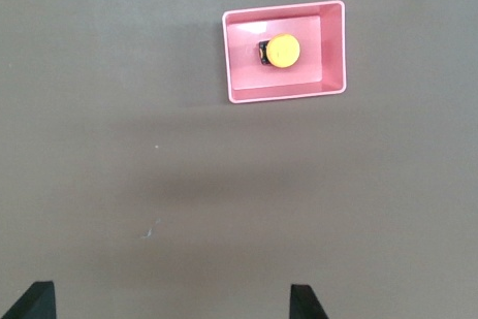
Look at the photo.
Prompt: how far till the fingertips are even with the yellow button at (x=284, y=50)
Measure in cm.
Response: The yellow button at (x=284, y=50): 32.2 cm.

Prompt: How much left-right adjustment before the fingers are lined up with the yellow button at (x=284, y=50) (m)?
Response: 0.109 m right to line up with the yellow button at (x=284, y=50).

